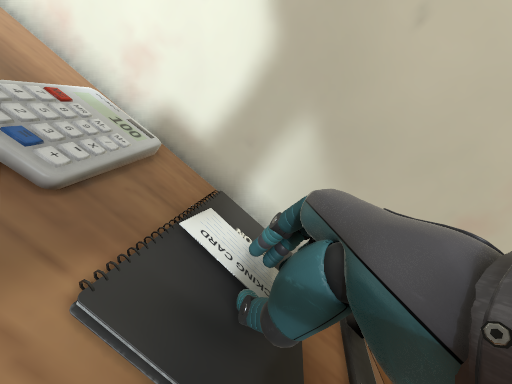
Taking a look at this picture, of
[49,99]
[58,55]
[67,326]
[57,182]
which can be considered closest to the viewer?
[67,326]

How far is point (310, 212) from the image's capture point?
0.11 m

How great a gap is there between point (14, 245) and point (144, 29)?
0.989ft

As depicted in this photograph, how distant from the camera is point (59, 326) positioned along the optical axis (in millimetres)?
96

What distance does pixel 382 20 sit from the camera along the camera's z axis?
0.24 m

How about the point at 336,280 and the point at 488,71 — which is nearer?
the point at 336,280

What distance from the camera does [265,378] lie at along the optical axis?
0.433 ft

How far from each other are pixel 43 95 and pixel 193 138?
0.529 feet

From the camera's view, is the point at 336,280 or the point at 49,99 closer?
the point at 336,280

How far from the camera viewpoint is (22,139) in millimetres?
137

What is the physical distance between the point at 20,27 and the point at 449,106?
56.4cm

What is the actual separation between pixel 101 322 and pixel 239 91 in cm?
27.8

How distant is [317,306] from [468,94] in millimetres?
336

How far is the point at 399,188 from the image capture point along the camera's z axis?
29.6cm

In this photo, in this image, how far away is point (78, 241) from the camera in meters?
0.13

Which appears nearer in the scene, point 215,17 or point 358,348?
point 358,348

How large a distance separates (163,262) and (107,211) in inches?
2.40

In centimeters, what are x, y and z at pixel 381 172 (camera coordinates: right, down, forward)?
(17.5, -2.7, 29.3)

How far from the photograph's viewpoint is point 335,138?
0.29 metres

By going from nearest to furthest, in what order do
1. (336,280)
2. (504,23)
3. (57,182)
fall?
1. (336,280)
2. (57,182)
3. (504,23)

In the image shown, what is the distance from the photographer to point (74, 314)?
101 mm

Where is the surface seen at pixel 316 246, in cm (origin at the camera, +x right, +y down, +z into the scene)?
(2.4, 2.2, 8.4)

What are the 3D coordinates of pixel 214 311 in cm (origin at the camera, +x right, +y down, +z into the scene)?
(-2.8, 8.2, 14.3)
